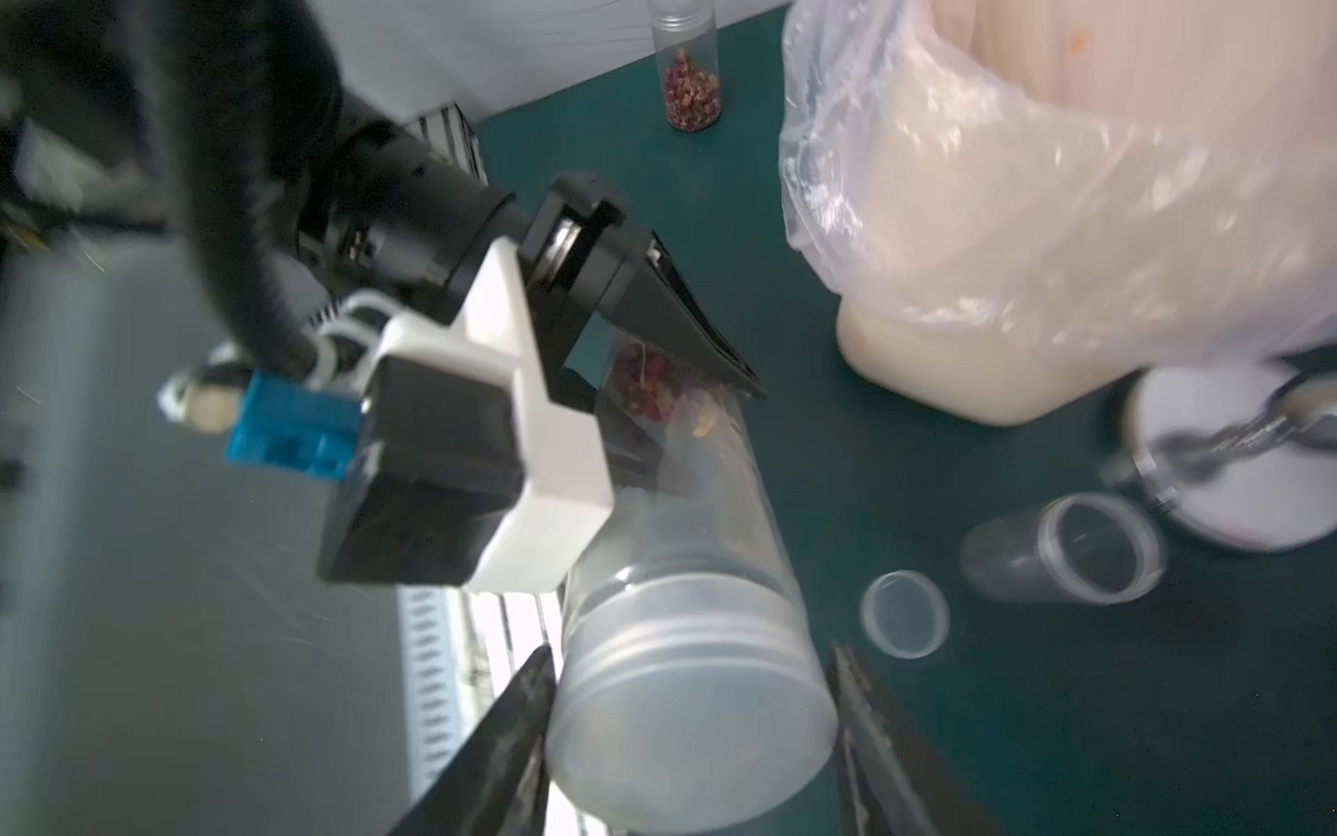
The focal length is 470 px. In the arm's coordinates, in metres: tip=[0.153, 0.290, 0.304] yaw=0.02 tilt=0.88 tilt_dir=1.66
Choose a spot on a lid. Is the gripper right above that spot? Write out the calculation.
Lid: pixel (688, 724)
Spot straight below the gripper: (688, 673)
Error right in the image ≈ 0.001 m
Error up in the image ≈ -0.007 m
Image right, in the arm's axes = (cos(yaw), sin(yaw)) = (cos(0.02), sin(0.02)) = (1.000, 0.020)
Image up, in the arm's axes = (-sin(yaw), cos(yaw)) = (-0.020, 1.000)
Move = error right × image right + error up × image up = 0.001 × (1.000, 0.020) + (-0.007) × (-0.020, 1.000) = (0.001, -0.007) m
Goal = tip + move = (0.153, 0.290) + (0.001, -0.007) = (0.154, 0.283) m
Length of the move = √(0.001² + (-0.007)²) = 0.007 m
Lined up (within 0.02 m)? 0.007 < 0.02, so yes
